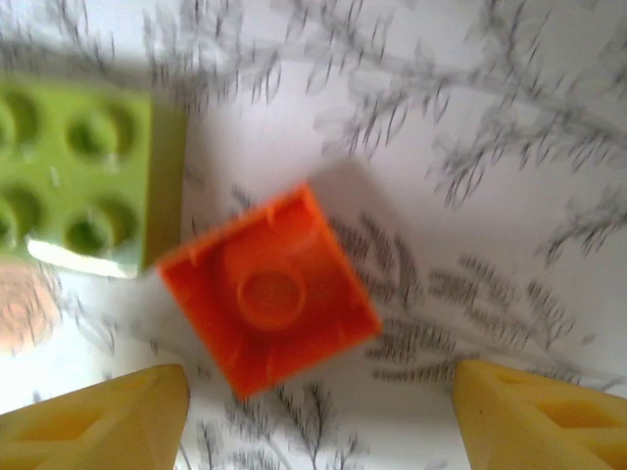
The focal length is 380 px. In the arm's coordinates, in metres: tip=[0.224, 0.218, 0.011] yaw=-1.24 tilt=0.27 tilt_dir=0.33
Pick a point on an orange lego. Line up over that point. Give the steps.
Orange lego: at (269, 299)
Where the gripper would land: (321, 377)
Error right in the picture ≈ -0.010 m
Error up in the picture ≈ 0.027 m
Picture right, in the arm's axes = (cos(yaw), sin(yaw)) = (cos(-1.24), sin(-1.24)) = (0.325, -0.946)
Picture up, in the arm's axes = (-sin(yaw), cos(yaw)) = (0.946, 0.325)
Move = error right × picture right + error up × picture up = -0.010 × (0.325, -0.946) + 0.027 × (0.946, 0.325) = (0.022, 0.018) m
Goal = tip + move = (0.224, 0.218) + (0.022, 0.018) = (0.246, 0.236) m
Distance to move = √(0.022² + 0.018²) = 0.028 m
Lined up to begin with (within 0.02 m)? 0.028 ≥ 0.02, so no
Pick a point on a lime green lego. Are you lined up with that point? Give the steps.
Lime green lego: at (73, 180)
Where the gripper would land: (321, 377)
Error right in the picture ≈ -0.041 m
Error up in the picture ≈ 0.050 m
Picture right, in the arm's axes = (cos(yaw), sin(yaw)) = (cos(-1.24), sin(-1.24)) = (0.325, -0.946)
Picture up, in the arm's axes = (-sin(yaw), cos(yaw)) = (0.946, 0.325)
Move = error right × picture right + error up × picture up = -0.041 × (0.325, -0.946) + 0.050 × (0.946, 0.325) = (0.034, 0.055) m
Goal = tip + move = (0.224, 0.218) + (0.034, 0.055) = (0.258, 0.273) m
Distance to move = √(0.034² + 0.055²) = 0.065 m
Lined up (within 0.02 m)? 0.065 ≥ 0.02, so no
